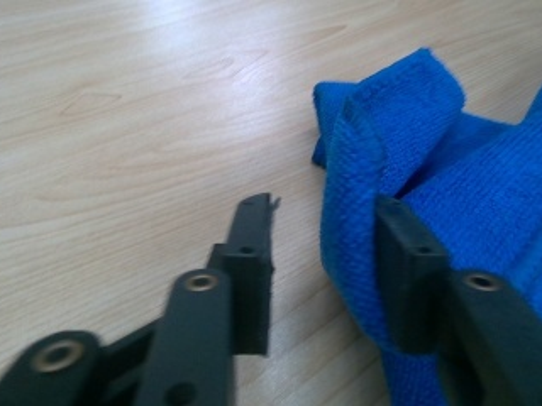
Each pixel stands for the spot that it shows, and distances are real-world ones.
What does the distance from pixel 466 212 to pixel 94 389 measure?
0.111m

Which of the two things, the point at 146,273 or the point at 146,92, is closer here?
the point at 146,273

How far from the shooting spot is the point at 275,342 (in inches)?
4.99

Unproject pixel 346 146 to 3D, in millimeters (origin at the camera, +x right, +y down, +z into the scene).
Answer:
(20, -15, 95)

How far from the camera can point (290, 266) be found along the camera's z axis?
0.145 metres

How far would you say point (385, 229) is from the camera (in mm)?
85

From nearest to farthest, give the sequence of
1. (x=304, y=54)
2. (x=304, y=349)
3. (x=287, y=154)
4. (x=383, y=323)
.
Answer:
(x=383, y=323) < (x=304, y=349) < (x=287, y=154) < (x=304, y=54)

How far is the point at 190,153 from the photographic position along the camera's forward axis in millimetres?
180

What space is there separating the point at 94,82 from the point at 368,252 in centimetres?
19.2

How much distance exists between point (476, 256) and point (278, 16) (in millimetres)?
238

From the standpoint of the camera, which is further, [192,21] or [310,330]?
[192,21]

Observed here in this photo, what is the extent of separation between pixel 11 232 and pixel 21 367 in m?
0.114

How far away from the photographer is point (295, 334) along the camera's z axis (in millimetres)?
129

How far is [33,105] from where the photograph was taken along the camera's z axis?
194mm

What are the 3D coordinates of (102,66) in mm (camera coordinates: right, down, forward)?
(-101, -82, 220)

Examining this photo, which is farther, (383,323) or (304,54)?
(304,54)

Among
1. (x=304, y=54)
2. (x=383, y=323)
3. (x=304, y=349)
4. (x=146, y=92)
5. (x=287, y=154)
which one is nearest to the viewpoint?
(x=383, y=323)

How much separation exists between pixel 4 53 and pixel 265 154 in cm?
17.6

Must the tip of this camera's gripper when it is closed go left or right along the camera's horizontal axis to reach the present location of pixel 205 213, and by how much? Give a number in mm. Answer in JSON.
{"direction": "left", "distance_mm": 41}

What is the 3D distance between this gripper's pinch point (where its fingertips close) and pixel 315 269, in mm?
39

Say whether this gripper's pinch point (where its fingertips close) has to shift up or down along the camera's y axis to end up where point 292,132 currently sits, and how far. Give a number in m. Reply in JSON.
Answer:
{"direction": "up", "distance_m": 0.044}

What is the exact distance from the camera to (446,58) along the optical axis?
0.253 m

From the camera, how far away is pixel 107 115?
7.61 inches

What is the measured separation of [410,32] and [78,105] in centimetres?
23.5

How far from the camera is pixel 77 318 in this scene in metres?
0.127

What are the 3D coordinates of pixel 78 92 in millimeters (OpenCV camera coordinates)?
(-106, -61, 204)

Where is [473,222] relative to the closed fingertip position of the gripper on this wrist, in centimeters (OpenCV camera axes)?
(5.0, 0.0, 0.0)
